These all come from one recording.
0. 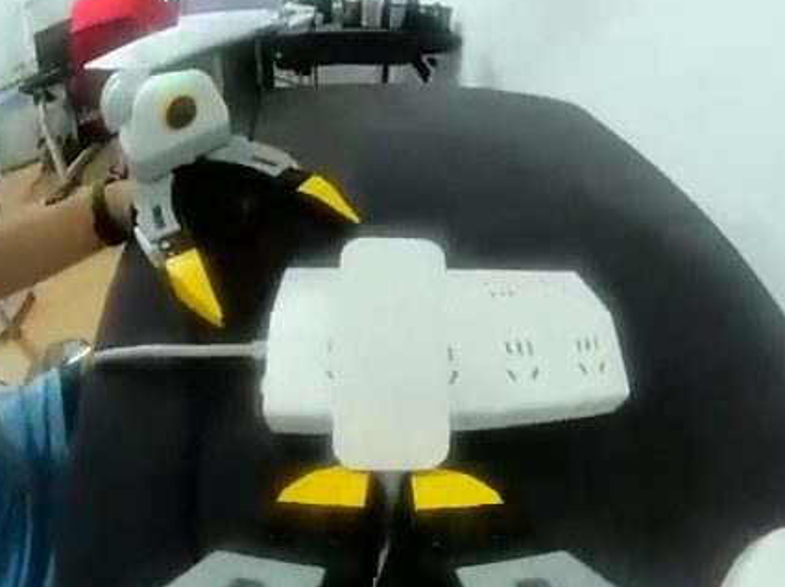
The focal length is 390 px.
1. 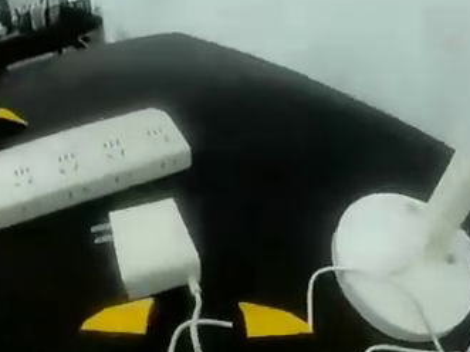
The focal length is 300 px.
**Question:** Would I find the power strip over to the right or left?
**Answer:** left

